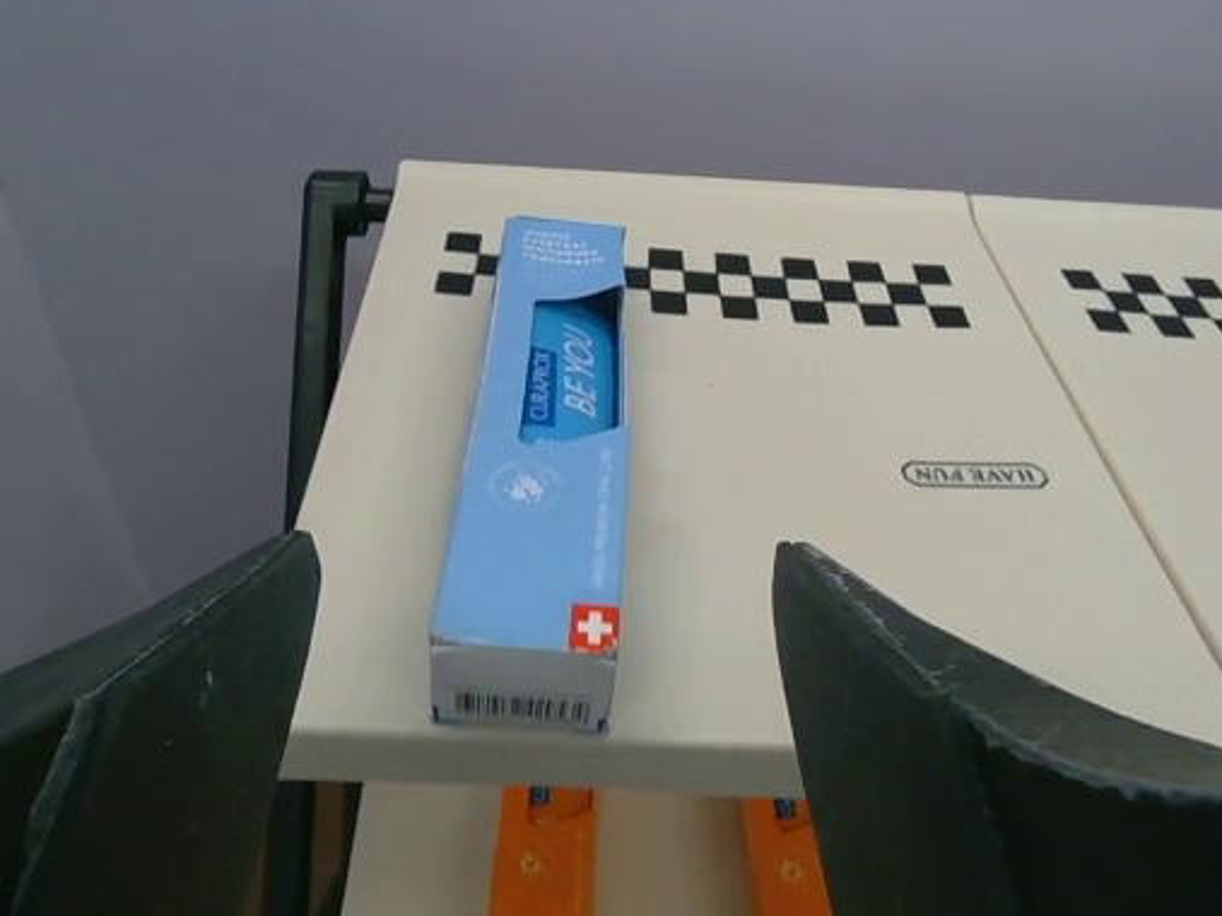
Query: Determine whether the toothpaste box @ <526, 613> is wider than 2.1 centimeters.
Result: yes
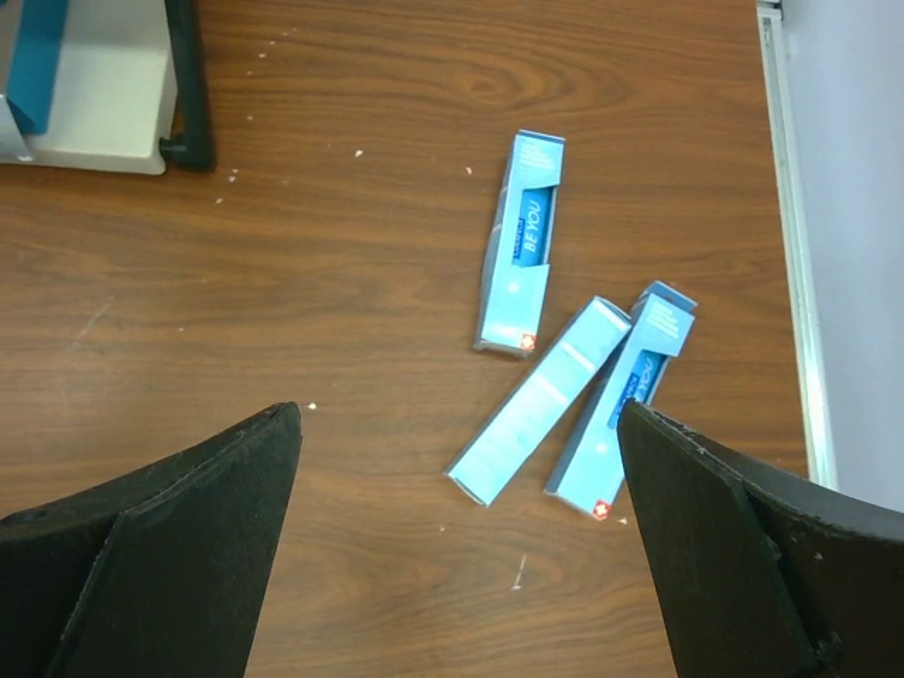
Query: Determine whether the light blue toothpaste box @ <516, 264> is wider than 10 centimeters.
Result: no
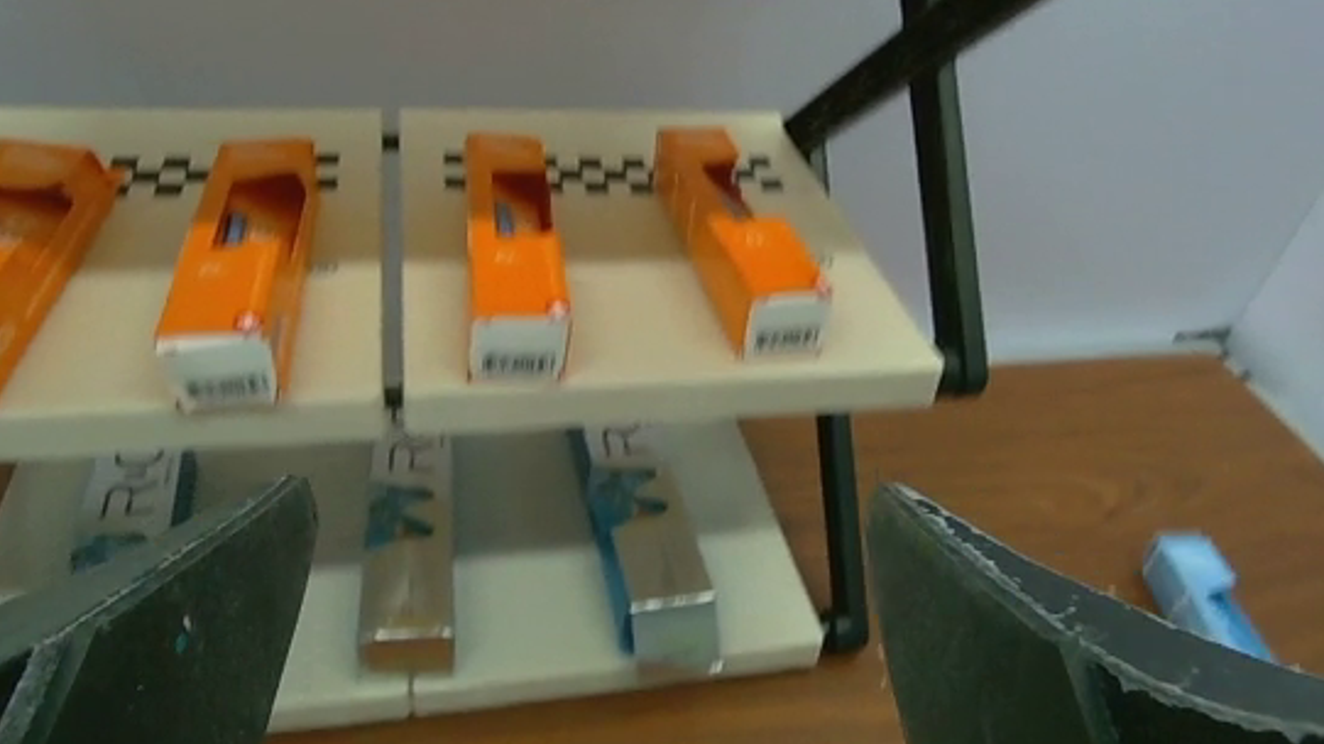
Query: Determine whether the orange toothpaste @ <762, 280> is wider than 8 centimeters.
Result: no
